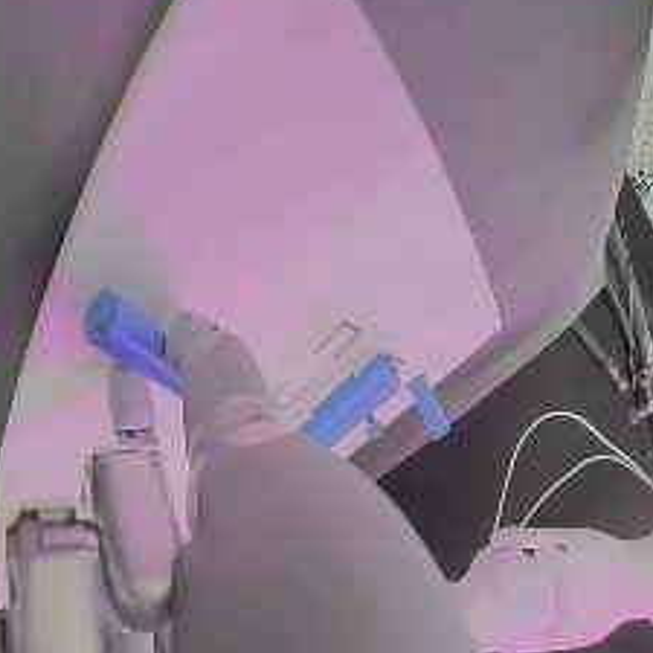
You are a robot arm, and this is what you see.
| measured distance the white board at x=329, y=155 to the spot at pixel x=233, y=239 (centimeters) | 3.5 |
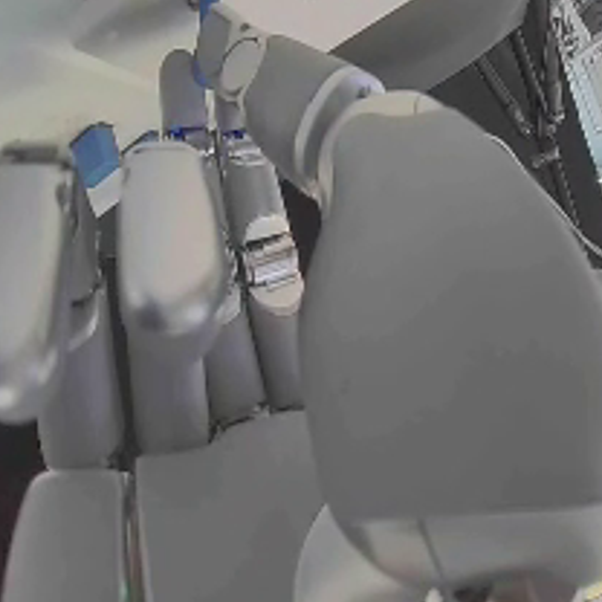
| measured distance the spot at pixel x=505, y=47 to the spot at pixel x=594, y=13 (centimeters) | 315.0 |
